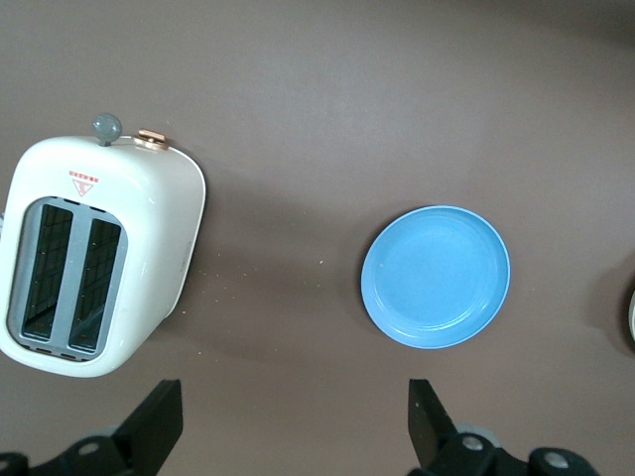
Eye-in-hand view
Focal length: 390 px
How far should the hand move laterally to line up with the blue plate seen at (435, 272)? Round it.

0.16 m to the right.

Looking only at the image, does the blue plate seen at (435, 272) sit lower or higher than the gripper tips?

Higher.

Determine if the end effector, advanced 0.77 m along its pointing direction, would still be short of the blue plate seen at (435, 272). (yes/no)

No.

